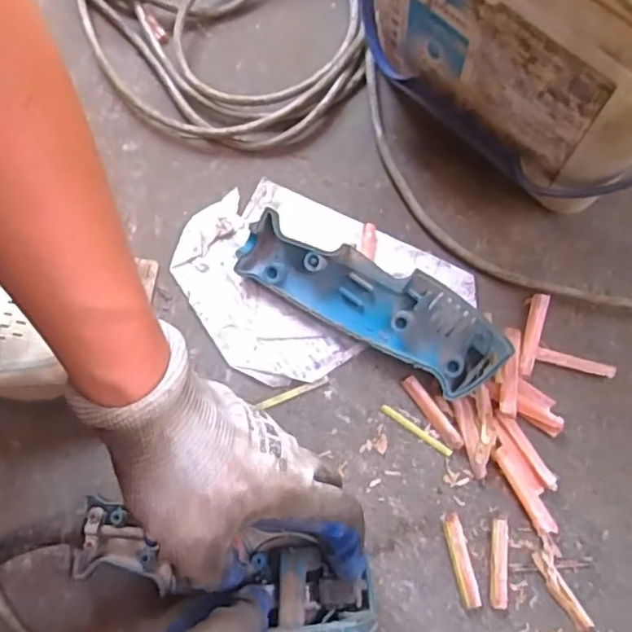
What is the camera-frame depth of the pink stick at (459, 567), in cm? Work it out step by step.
Edge pixels: (449, 513), (473, 609)
Real size across the line of sight ≈ 6.0 cm
Size in the image = sqrt((473 - 449)^2 + (609 - 513)^2) = 99 px
Focal length ≈ 610 px
Depth = focal length * real size / size in the image = 610 * 6.0 / 99 = 37.0 cm
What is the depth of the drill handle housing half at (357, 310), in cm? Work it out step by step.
Edge pixels: (252, 224), (497, 370)
Real size across the line of sight ≈ 18.6 cm
Size in the image = sqrt((497 - 252)^2 + (370 - 224)^2) = 285 px
Depth = focal length * real size / size in the image = 610 * 18.6 / 285 = 39.8 cm
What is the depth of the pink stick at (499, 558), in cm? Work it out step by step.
Edge pixels: (499, 517), (498, 609)
Real size across the line of sight ≈ 5.5 cm
Size in the image = sqrt((499 - 498)^2 + (609 - 517)^2) = 92 px
Depth = focal length * real size / size in the image = 610 * 5.5 / 92 = 36.5 cm
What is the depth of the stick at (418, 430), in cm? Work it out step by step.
Edge pixels: (381, 406), (451, 455)
Real size across the line of sight ≈ 5.5 cm
Size in the image = sqrt((451 - 381)^2 + (455 - 406)^2) = 85 px
Depth = focal length * real size / size in the image = 610 * 5.5 / 85 = 39.5 cm
